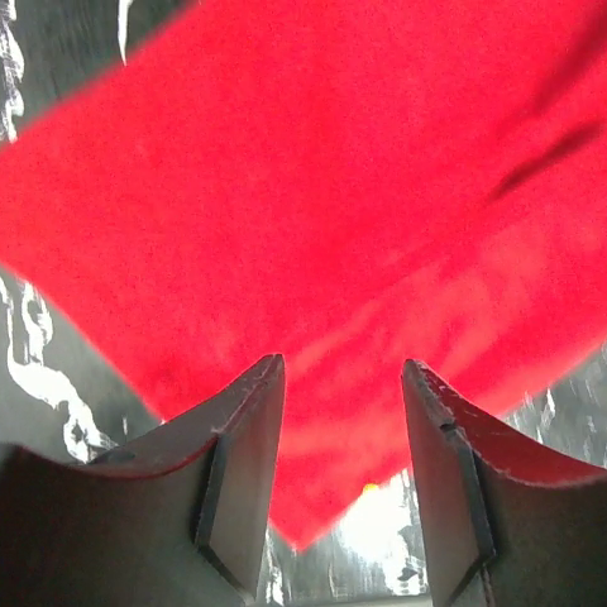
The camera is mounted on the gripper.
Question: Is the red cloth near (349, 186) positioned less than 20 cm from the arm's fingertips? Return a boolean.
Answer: true

